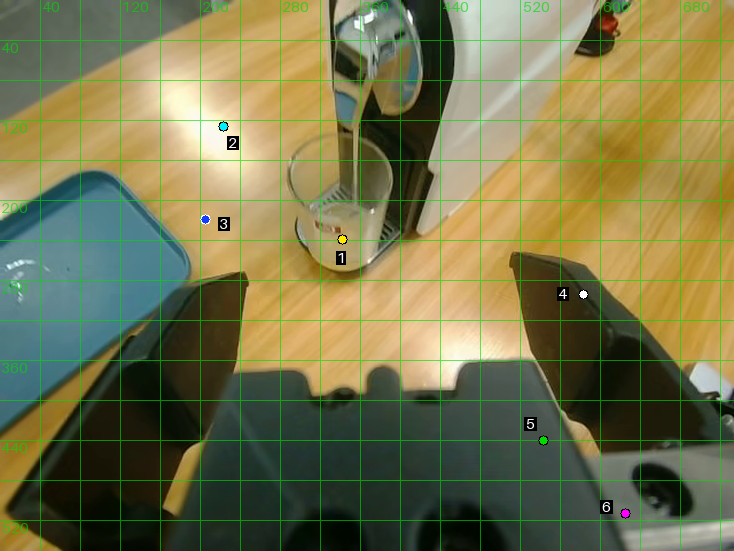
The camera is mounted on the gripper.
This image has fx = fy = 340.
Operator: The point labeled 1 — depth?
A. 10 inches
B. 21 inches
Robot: A. 10 inches
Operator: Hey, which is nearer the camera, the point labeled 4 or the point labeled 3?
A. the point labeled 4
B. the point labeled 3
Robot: A. the point labeled 4
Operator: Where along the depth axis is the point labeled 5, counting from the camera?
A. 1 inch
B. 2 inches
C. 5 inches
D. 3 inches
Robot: B. 2 inches
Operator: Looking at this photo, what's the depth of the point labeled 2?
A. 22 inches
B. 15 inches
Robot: B. 15 inches
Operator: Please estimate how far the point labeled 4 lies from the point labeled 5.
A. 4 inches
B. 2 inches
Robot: B. 2 inches
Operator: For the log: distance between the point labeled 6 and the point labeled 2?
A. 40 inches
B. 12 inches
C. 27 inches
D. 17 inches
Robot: D. 17 inches
